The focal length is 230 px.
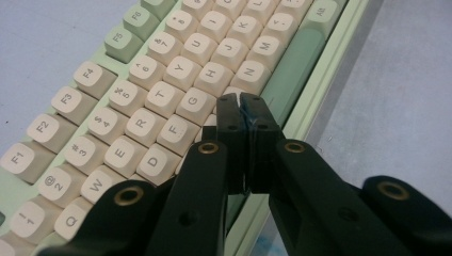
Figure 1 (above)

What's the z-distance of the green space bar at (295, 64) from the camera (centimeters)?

Roughly 12.4 cm

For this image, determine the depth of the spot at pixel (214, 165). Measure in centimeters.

Roughly 6.9 cm

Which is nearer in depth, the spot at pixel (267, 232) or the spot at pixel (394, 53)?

The spot at pixel (267, 232)

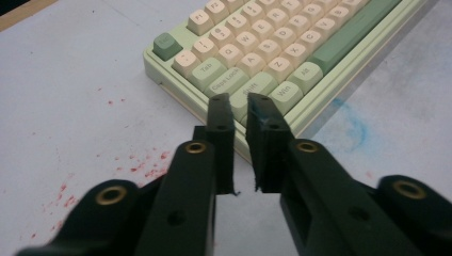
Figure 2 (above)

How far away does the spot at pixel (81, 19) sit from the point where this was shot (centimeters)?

Roughly 29.3 cm

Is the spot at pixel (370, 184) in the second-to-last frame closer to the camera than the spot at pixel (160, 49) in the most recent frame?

Yes

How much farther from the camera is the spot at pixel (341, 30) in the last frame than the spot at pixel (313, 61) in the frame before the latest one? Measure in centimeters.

5.2 cm

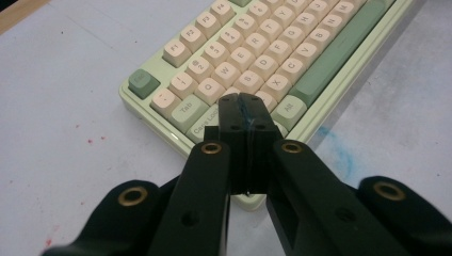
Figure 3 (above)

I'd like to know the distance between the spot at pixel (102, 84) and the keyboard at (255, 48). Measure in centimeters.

Roughly 15.6 cm

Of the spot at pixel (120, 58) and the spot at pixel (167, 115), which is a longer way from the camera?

The spot at pixel (120, 58)

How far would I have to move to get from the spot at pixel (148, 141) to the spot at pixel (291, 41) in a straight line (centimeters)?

Roughly 14.3 cm

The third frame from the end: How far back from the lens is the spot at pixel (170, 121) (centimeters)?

Roughly 12.1 cm

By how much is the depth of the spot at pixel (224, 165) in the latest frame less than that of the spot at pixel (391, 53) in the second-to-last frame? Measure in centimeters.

12.7 cm

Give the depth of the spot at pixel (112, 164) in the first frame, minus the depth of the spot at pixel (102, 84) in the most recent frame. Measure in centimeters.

-11.6 cm

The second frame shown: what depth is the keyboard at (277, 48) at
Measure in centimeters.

Roughly 17.8 cm

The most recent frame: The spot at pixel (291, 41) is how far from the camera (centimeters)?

Roughly 18.4 cm

